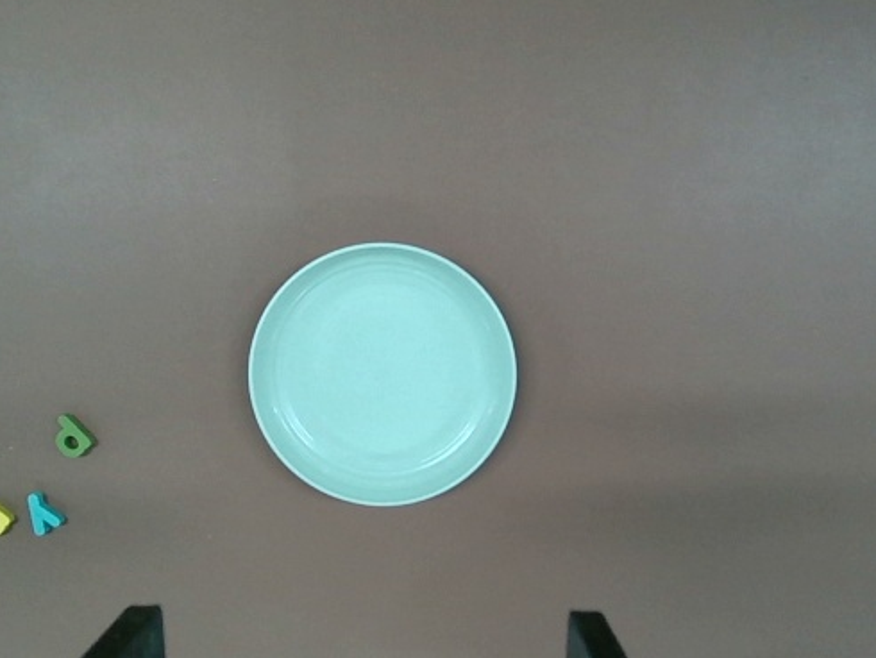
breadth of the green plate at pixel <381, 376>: 19.9 cm.
